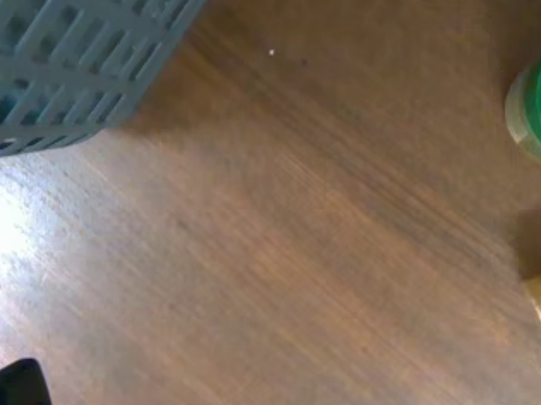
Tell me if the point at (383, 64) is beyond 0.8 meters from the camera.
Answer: nope
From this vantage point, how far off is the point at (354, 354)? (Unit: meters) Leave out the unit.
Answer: 0.358
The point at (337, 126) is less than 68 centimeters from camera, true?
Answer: yep
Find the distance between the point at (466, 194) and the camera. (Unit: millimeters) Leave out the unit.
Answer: 334
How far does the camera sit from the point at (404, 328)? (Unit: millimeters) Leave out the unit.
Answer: 349
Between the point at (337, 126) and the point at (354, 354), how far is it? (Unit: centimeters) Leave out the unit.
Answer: 14.7
